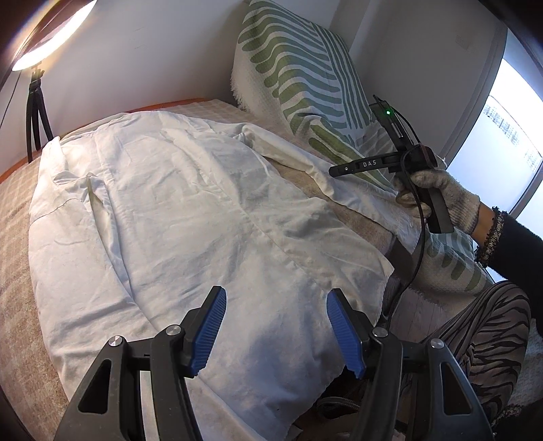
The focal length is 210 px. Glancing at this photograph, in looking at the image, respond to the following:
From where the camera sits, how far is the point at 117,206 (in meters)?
0.179

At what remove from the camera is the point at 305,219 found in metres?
0.233

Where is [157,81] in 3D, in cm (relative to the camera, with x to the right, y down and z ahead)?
(-32.0, -42.1, 39.1)

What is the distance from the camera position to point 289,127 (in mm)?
472

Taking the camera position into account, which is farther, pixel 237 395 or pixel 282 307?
pixel 282 307

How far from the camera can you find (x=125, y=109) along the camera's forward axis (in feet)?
1.236

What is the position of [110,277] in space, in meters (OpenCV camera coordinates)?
(-0.125, 0.033, 0.121)

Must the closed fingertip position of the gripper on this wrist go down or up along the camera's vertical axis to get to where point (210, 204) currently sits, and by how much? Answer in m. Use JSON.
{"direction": "up", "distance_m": 0.067}

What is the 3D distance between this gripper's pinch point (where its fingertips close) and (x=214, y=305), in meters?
0.045

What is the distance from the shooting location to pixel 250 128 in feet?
1.057

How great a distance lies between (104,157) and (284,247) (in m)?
0.291

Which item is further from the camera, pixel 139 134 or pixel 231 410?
pixel 139 134

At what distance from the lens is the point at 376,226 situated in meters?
0.290

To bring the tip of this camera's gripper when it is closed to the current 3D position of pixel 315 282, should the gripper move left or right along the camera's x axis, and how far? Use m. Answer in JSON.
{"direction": "right", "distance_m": 0.038}

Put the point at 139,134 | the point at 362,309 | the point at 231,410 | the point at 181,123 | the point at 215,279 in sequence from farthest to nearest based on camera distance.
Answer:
the point at 181,123
the point at 139,134
the point at 362,309
the point at 215,279
the point at 231,410

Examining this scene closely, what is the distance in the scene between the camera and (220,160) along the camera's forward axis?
259 millimetres

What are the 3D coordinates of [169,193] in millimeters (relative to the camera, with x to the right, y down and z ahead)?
(-119, -47, 213)

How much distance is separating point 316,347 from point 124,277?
16.5cm

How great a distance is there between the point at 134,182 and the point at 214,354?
0.215m

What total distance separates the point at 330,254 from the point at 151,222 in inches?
7.35

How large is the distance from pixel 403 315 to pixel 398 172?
625mm

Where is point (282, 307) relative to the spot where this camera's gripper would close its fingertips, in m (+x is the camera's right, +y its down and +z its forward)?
(0.007, 0.023, 0.029)

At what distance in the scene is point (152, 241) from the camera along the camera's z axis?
0.167 meters

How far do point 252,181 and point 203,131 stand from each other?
15.8 cm

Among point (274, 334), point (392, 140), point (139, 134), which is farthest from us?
point (139, 134)

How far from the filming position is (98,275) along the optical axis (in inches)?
4.62

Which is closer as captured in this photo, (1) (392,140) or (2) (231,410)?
(2) (231,410)
